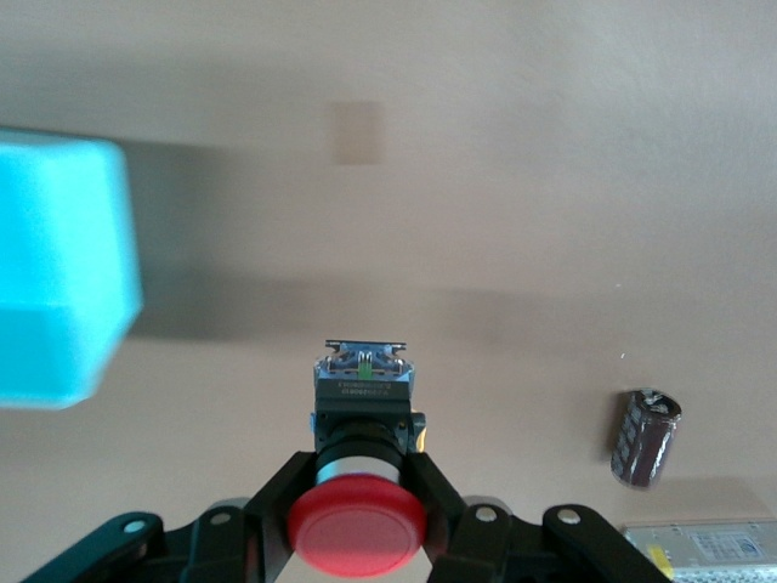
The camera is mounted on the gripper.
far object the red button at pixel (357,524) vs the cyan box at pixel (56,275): The cyan box
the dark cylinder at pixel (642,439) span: 0.07 metres
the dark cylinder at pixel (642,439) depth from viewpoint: 0.30 metres
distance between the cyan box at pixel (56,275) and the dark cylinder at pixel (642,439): 0.33 metres
